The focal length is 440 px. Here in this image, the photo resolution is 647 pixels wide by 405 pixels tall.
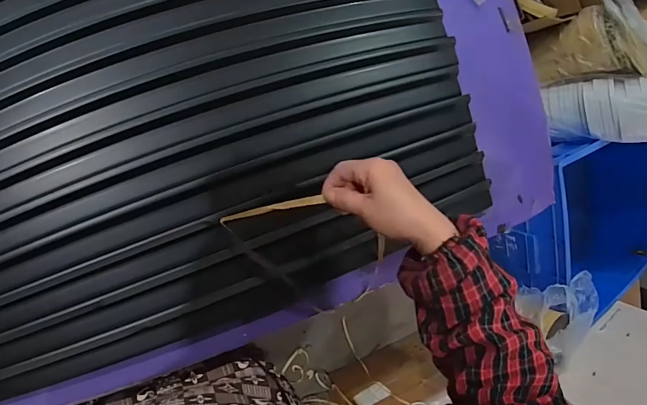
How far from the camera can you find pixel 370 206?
37.4cm

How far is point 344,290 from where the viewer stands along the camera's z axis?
52.7cm

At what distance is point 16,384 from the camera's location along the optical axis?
0.359 m

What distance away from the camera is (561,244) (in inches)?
46.59

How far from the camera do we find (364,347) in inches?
53.55

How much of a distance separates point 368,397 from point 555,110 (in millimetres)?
1084

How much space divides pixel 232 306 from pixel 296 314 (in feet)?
0.284

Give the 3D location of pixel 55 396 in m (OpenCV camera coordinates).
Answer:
(-0.294, 0.220, 0.386)

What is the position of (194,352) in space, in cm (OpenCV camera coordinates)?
(-14.2, 17.0, 45.5)

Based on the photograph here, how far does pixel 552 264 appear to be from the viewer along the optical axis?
1241 millimetres

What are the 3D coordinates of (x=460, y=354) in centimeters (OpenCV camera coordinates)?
(12.7, 12.7, 35.5)

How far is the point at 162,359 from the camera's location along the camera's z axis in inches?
17.21

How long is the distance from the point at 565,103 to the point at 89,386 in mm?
1483

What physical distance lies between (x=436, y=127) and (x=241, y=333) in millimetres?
357

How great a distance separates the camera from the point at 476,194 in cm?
58.3

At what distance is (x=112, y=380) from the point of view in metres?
0.414
